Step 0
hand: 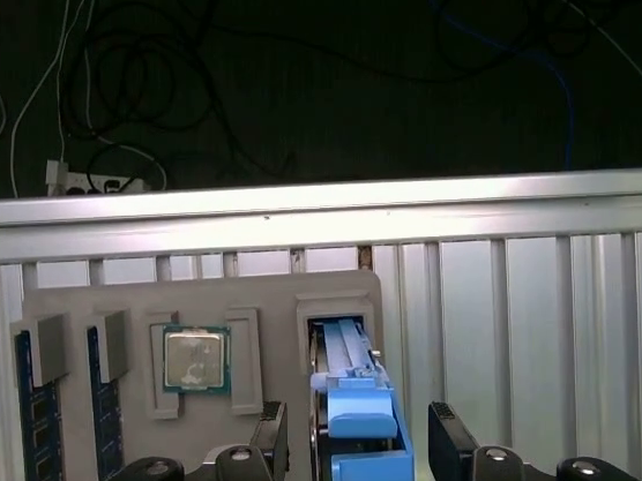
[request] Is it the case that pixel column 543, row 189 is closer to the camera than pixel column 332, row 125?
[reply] Yes
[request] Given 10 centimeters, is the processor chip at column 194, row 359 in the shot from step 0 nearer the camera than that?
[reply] No
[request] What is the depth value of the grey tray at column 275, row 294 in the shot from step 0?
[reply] 26.5 centimeters
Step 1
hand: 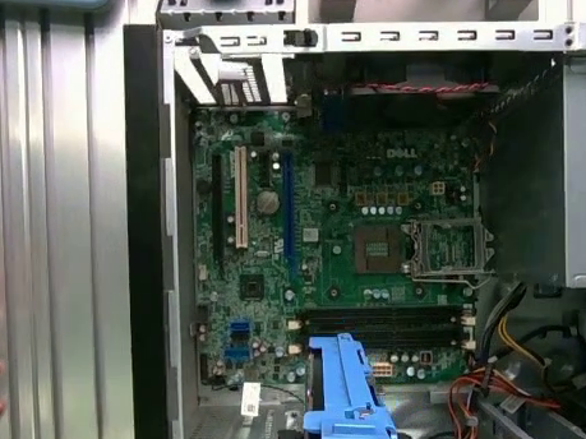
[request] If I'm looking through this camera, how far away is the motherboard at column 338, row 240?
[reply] 44.1 centimeters
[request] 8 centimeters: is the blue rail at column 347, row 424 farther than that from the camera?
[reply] Yes
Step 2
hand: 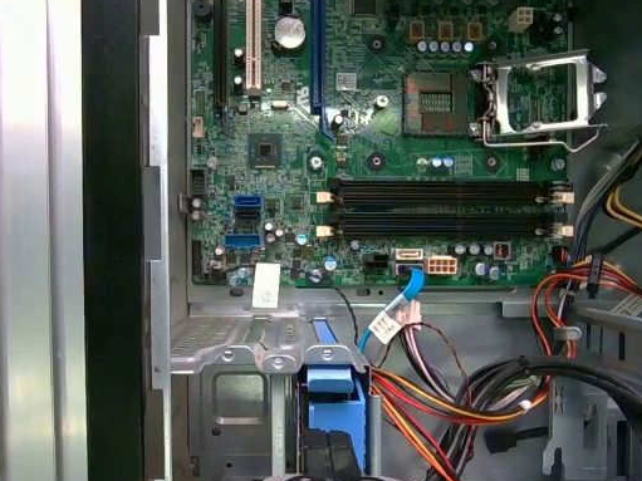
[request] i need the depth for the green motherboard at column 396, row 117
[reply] 33.0 centimeters
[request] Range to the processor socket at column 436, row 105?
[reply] 33.1 centimeters
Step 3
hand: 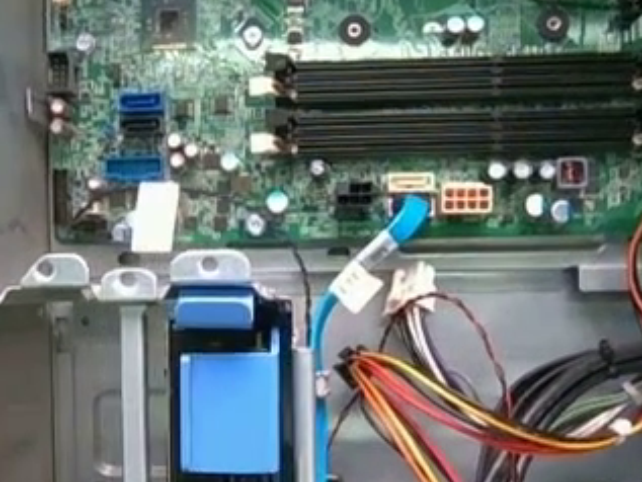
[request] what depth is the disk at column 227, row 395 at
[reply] 17.2 centimeters
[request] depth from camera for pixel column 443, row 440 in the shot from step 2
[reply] 30.7 centimeters
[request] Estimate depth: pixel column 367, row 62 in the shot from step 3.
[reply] 31.7 centimeters
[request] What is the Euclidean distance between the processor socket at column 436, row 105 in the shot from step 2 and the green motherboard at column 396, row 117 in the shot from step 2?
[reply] 2.7 centimeters
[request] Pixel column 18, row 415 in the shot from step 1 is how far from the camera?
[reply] 46.1 centimeters
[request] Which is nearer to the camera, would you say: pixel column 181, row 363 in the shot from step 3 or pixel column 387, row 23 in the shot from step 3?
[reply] Pixel column 181, row 363 in the shot from step 3
